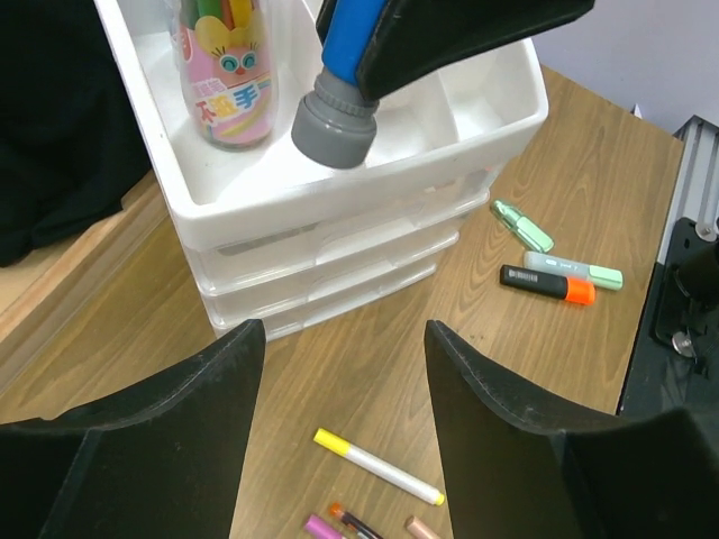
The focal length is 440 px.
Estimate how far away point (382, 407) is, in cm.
40.5
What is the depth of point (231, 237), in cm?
22.6
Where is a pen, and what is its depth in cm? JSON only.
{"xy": [345, 517], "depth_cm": 35.3}
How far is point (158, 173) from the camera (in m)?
0.195
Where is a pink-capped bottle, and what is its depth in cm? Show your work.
Pixel: (228, 78)
Endpoints: (181, 75), (274, 71)
Size in the image = √((274 - 181)² + (75 - 71)²) = 93 px
Real size ≈ 4.5 cm
Depth = focal length × real size / size in the image = 440 × 4.5 / 93 = 21.3 cm
